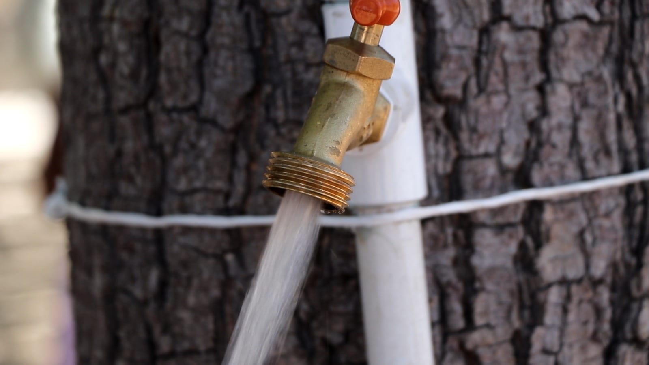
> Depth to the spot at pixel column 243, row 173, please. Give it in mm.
372 mm
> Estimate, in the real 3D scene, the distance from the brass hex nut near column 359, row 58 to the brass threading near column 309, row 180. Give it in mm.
44 mm
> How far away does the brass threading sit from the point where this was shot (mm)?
285 mm
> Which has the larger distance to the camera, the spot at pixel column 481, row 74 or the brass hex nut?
The spot at pixel column 481, row 74
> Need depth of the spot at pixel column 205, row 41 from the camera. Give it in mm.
367 mm
